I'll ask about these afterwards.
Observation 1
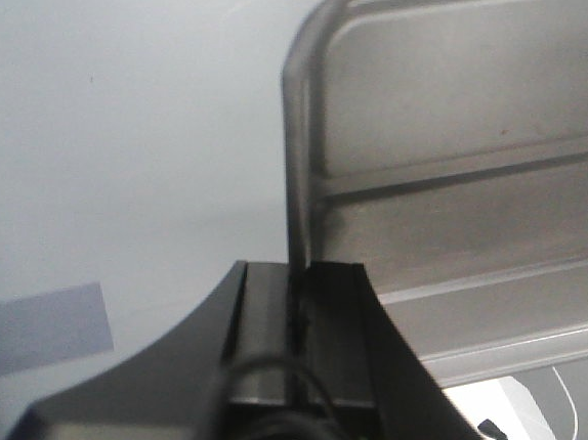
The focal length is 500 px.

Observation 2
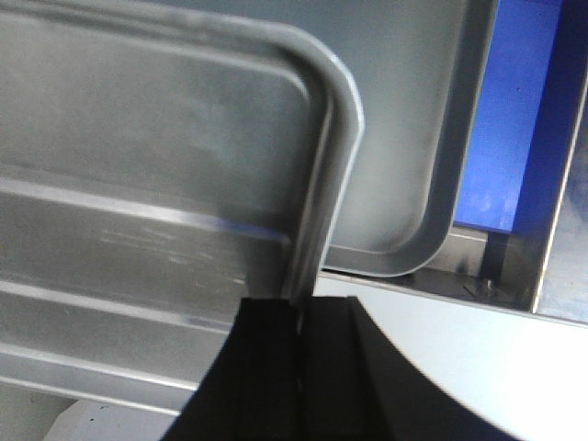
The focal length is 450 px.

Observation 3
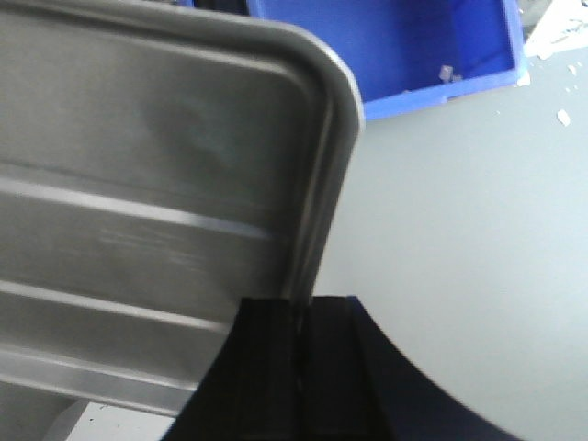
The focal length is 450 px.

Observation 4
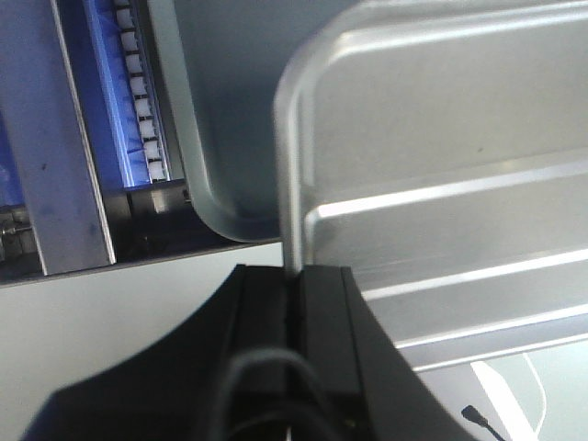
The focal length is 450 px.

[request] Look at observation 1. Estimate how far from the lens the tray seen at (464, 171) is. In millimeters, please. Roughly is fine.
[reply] 165 mm
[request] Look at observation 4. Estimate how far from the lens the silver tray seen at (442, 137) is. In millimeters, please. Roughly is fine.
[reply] 122 mm
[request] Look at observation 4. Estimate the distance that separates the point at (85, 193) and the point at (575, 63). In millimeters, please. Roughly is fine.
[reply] 218 mm
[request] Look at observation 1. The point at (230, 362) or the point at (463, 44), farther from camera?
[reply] the point at (463, 44)
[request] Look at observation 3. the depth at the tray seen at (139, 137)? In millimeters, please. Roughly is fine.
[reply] 116 mm
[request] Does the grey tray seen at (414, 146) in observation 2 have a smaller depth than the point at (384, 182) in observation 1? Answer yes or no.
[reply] no
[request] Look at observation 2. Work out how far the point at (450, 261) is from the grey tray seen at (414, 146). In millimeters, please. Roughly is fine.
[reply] 74 mm
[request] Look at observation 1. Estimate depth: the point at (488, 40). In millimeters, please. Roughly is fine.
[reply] 137 mm
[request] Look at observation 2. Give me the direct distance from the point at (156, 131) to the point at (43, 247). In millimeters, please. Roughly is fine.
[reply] 55 mm
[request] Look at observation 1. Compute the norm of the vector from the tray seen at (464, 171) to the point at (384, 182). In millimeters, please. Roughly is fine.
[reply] 29 mm
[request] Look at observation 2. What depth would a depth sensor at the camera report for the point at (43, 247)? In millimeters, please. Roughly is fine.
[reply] 142 mm
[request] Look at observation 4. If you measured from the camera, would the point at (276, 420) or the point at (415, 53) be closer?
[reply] the point at (276, 420)
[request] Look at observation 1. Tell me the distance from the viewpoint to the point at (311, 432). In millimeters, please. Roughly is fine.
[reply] 70 mm
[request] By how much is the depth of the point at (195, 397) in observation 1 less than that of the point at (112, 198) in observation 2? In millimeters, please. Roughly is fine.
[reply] 69 mm
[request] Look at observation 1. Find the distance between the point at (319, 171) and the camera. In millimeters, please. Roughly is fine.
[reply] 146 mm
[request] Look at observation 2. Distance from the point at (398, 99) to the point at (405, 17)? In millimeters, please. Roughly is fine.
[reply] 42 mm
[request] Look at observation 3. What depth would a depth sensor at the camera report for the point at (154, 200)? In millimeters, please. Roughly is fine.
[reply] 127 mm
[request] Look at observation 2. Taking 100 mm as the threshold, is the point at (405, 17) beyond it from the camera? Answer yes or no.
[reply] yes
